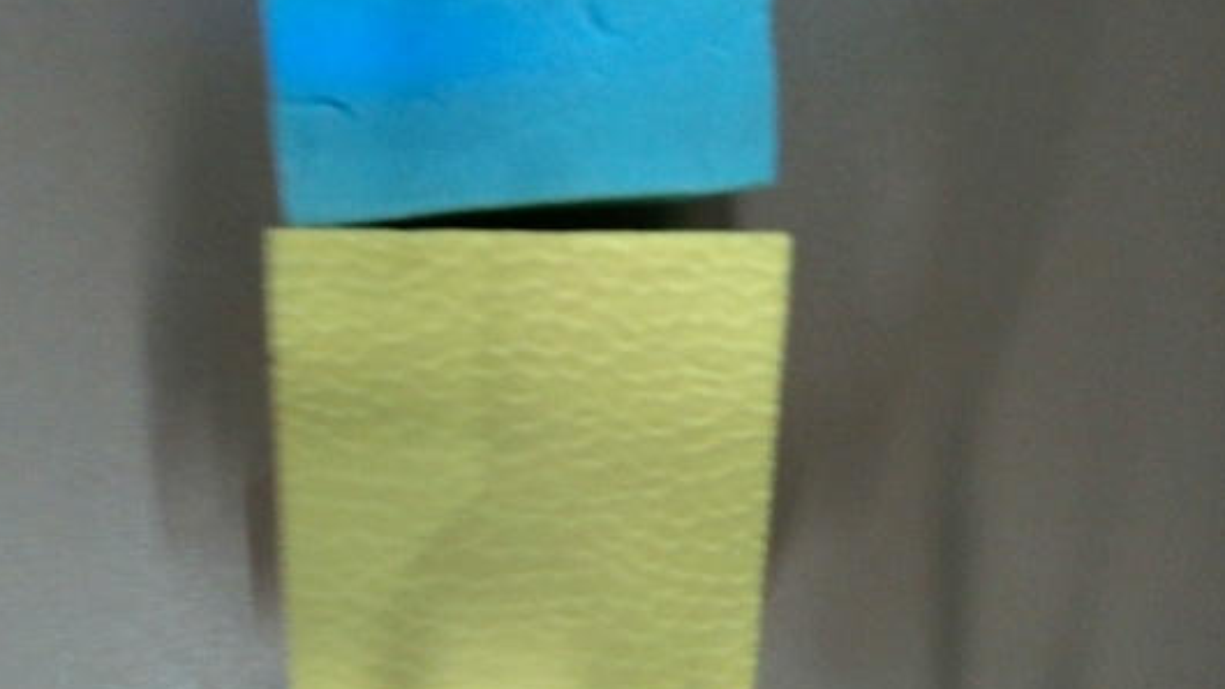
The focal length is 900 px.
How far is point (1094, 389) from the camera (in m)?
0.177
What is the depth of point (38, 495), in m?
0.167
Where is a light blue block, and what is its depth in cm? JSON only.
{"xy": [495, 38], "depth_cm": 10.1}
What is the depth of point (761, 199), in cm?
16.3
